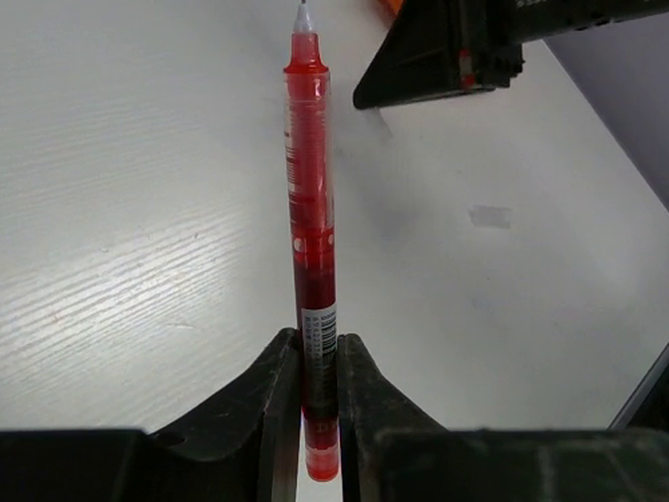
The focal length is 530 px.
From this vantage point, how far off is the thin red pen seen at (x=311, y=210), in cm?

11.1 cm or so.

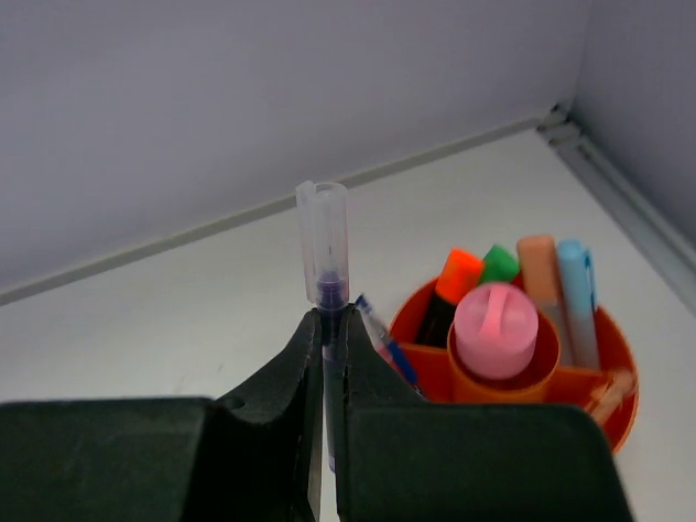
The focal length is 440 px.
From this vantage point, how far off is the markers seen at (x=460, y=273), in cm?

29.1 cm or so.

